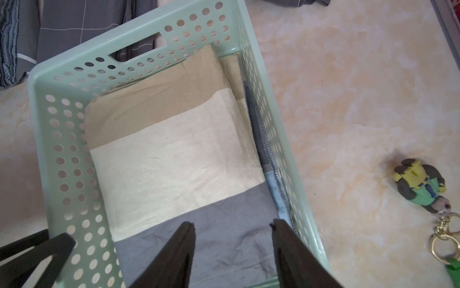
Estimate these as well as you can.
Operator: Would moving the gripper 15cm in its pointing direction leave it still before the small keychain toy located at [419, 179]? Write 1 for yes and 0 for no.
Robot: 0
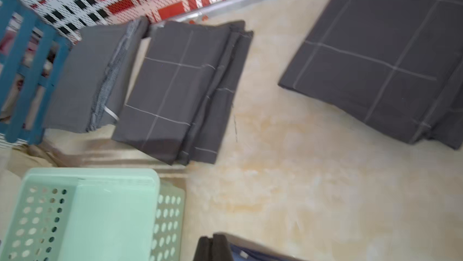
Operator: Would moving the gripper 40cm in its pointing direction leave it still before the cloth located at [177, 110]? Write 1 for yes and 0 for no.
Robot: 0
